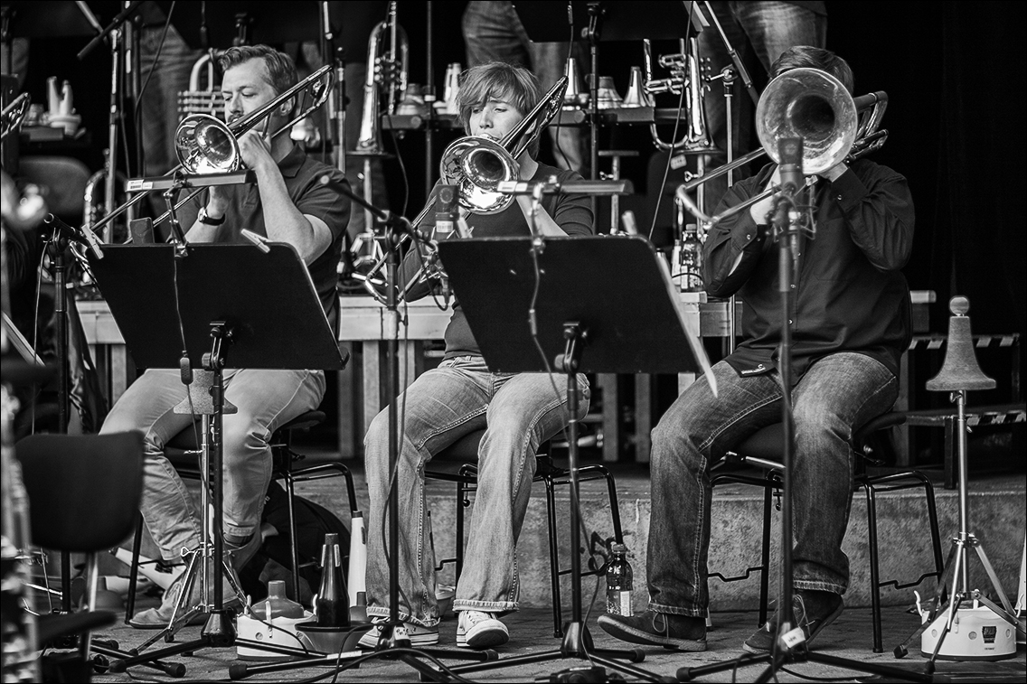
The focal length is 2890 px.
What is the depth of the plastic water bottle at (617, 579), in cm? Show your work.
Opposite edges: (619, 543), (619, 615)
True size across the line of sight: about 19.4 cm
Size in pixels = 615 - 543 = 72 px
Distance = focal length * true size / size in pixels = 2890 * 19.4 / 72 = 778.7 cm
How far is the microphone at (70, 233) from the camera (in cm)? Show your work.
Opposite edges: (46, 216), (103, 253)
True size across the line of sight: about 17.7 cm
Size in pixels = sqrt((103 - 46)^2 + (253 - 216)^2) = 68 px
Distance = focal length * true size / size in pixels = 2890 * 17.7 / 68 = 752.2 cm
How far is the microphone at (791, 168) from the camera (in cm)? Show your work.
Opposite edges: (789, 137), (792, 194)
True size across the line of sight: about 12.9 cm
Size in pixels = sqrt((792 - 789)^2 + (194 - 137)^2) = 57 px
Distance = focal length * true size / size in pixels = 2890 * 12.9 / 57 = 654.1 cm
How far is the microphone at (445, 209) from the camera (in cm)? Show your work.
Opposite edges: (446, 184), (445, 239)
True size across the line of sight: about 13.2 cm
Size in pixels = sqrt((446 - 445)^2 + (239 - 184)^2) = 55 px
Distance = focal length * true size / size in pixels = 2890 * 13.2 / 55 = 693.6 cm
